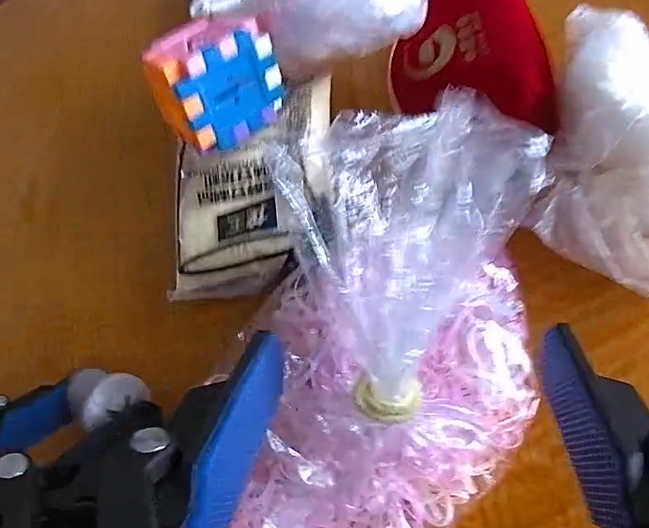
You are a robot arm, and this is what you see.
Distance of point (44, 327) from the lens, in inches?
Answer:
Approximately 8.6 inches.
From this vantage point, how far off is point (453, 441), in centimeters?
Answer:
Around 12.9 centimeters.
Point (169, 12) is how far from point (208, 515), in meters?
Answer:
0.304 meters
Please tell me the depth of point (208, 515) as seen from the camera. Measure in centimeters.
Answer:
Looks like 7.4 centimeters.
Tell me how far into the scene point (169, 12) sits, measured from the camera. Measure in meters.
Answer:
Approximately 0.289 meters.
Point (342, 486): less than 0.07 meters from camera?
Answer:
No.
